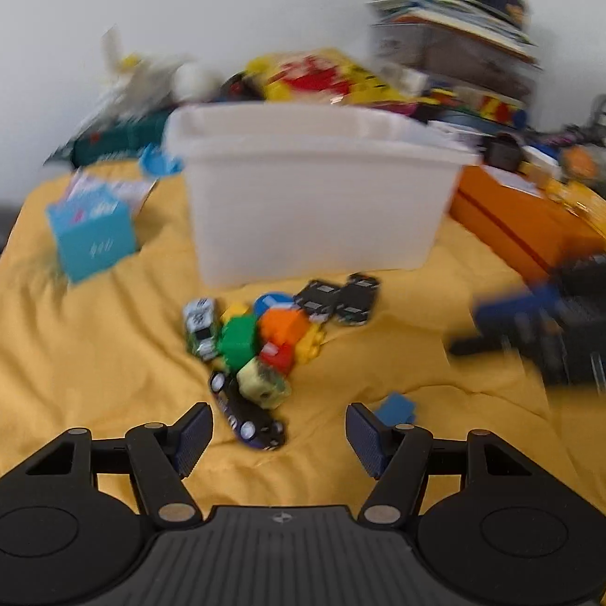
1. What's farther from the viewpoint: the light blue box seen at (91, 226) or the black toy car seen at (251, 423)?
light blue box
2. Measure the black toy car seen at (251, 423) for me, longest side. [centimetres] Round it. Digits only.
6
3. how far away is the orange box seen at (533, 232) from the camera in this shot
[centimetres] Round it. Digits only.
32
